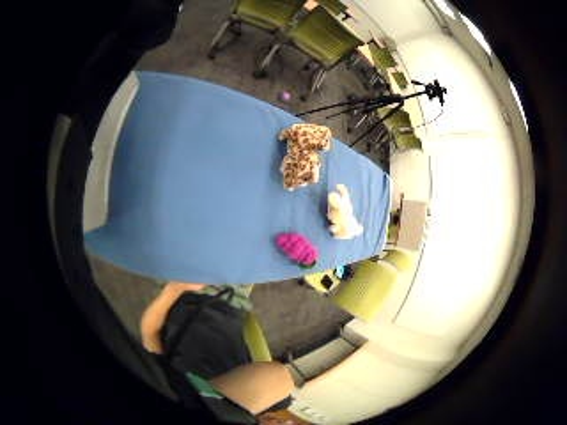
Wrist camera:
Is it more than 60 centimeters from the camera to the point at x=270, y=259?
No
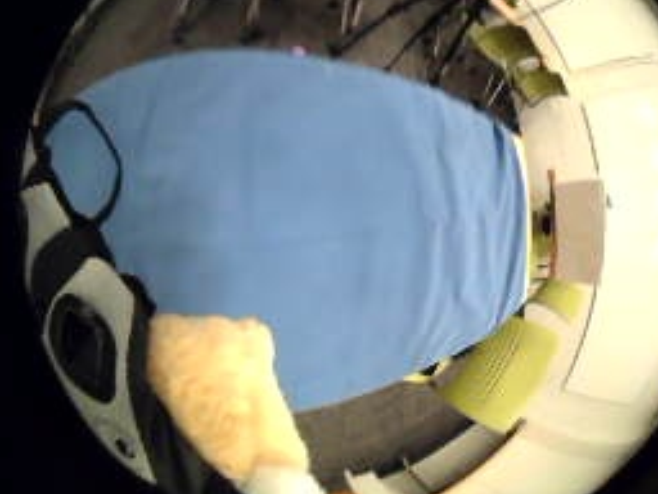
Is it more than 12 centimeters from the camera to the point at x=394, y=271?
Yes
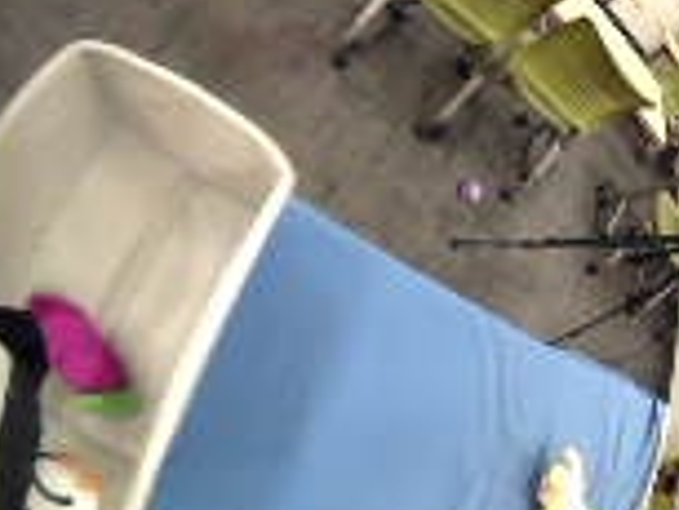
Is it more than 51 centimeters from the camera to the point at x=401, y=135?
Yes
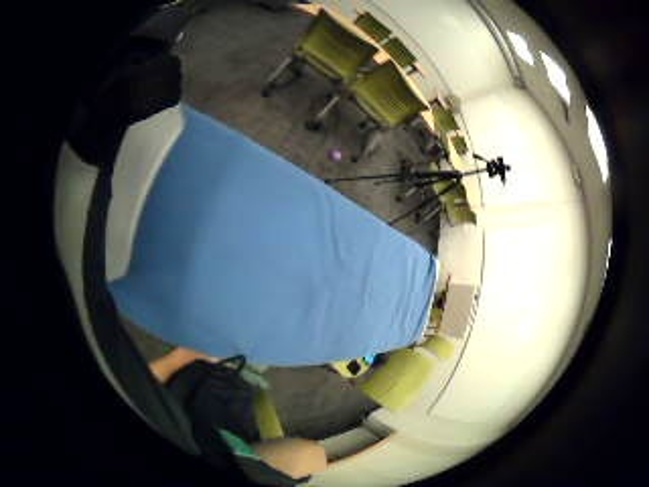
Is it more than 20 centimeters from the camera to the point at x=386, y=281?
Yes
